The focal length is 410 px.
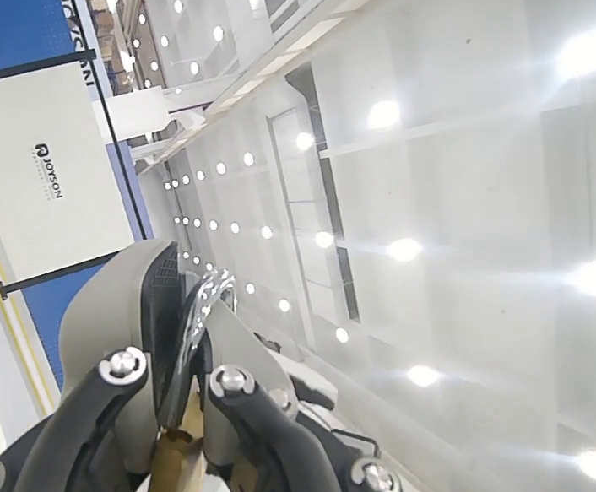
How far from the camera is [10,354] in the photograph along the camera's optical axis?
2590 mm

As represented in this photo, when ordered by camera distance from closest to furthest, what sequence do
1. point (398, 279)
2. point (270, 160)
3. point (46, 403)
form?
1. point (46, 403)
2. point (398, 279)
3. point (270, 160)

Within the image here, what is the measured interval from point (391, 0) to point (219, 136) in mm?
5123

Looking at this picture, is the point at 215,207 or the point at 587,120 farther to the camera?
the point at 215,207

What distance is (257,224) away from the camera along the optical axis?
10220 millimetres

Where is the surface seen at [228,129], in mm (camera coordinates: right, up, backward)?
(-1692, 2877, -10104)

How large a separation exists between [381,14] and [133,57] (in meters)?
7.09

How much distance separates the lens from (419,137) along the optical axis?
6948 mm

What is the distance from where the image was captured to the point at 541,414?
6684 mm

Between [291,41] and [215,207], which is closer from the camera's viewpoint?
[291,41]

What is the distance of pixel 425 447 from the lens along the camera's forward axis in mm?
8344

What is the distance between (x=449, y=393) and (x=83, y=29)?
770.3 centimetres

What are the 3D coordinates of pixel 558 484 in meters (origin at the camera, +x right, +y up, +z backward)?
(3.958, -3.632, -6.717)

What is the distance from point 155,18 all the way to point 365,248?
8238 millimetres

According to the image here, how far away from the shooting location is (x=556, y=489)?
6748 mm

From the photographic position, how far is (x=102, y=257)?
9.694 feet

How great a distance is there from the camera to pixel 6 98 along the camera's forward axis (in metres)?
2.51
